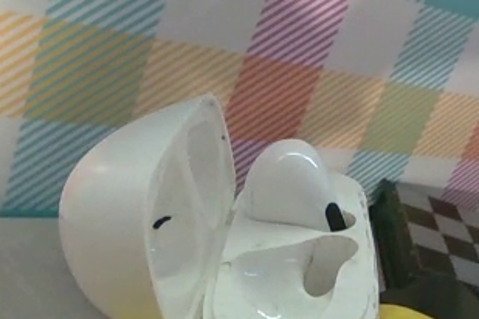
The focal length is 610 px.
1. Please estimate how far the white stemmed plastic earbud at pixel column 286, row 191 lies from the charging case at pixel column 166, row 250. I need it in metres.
0.022 m.
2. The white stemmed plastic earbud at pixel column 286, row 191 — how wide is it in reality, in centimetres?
1.2 cm.
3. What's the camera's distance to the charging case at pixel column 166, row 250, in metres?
0.068 m.
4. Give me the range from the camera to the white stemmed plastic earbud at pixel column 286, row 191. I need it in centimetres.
8.5 cm.
